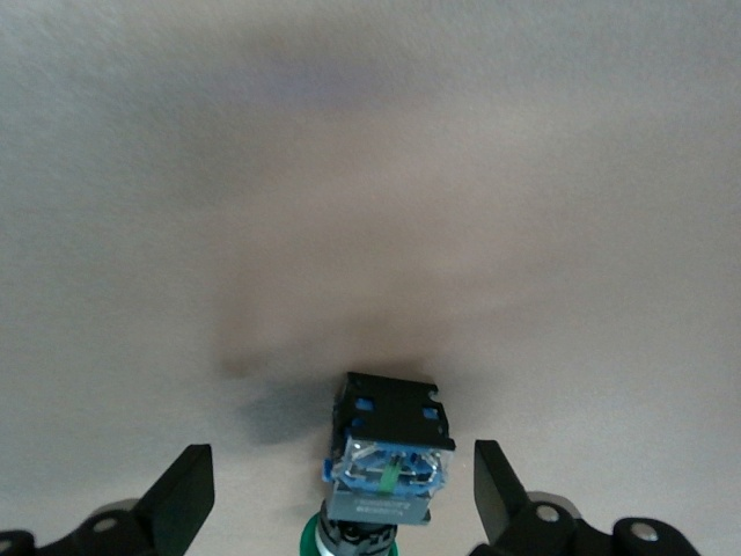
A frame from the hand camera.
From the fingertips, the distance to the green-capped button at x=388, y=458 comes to 3.4 centimetres.
